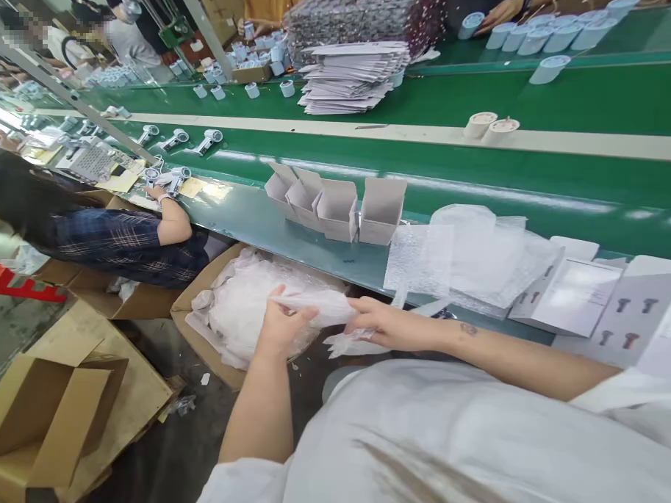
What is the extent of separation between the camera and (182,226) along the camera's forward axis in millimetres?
678

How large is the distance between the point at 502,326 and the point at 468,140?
64.0 cm

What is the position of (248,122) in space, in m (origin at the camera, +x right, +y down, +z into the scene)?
(-0.377, -0.745, 0.944)

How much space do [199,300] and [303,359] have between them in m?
0.76

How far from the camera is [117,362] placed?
104.1cm

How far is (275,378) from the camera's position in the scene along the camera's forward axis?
12.48 inches

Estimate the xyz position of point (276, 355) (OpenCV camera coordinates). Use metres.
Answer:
(-0.087, 0.200, 0.325)

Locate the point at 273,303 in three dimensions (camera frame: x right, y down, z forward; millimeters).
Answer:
(-105, 117, 376)

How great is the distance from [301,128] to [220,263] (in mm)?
747

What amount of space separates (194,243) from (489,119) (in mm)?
1080

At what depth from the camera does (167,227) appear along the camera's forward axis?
64.2cm

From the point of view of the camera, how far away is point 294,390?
4.130ft

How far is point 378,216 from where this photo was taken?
513 mm

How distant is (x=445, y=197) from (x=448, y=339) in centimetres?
50.8

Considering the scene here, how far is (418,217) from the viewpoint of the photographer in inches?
26.94

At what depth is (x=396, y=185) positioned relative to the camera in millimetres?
464

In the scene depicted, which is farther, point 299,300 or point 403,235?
point 403,235

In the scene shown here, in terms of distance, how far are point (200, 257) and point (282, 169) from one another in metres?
0.67

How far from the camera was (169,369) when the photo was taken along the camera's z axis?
4.010 feet

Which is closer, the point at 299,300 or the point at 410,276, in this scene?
the point at 299,300
